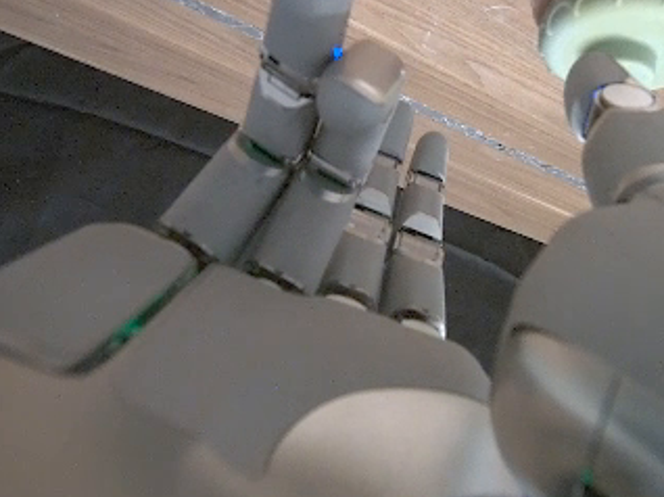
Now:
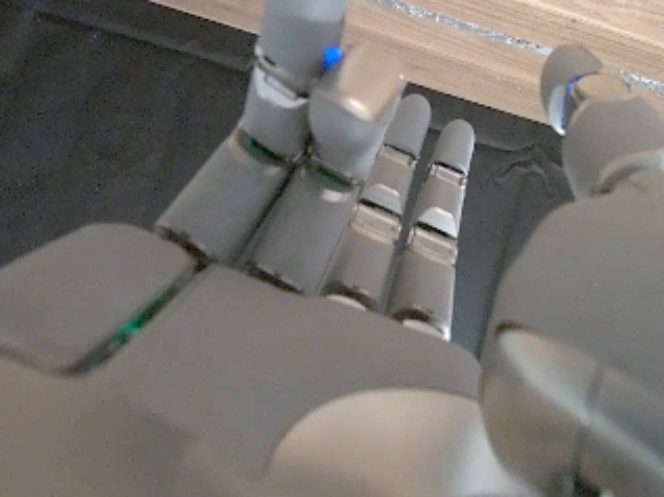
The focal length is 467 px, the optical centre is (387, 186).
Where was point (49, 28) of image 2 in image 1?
out of view
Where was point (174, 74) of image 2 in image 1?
out of view
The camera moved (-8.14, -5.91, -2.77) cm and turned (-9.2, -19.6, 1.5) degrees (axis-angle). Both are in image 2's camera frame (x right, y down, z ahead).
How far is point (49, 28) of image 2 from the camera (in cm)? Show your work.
In image 1: out of view, so can't triangulate
Estimated depth: about 61.6 cm
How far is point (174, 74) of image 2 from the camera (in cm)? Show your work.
In image 1: out of view, so can't triangulate
Estimated depth: about 62.0 cm
